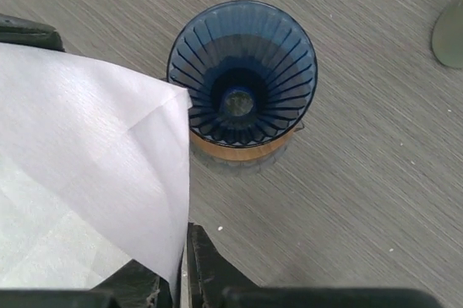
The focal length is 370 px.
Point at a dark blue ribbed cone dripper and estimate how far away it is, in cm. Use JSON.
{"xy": [242, 57], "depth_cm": 27.3}
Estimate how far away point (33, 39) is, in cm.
11.4
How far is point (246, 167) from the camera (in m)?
0.387
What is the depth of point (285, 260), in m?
0.378
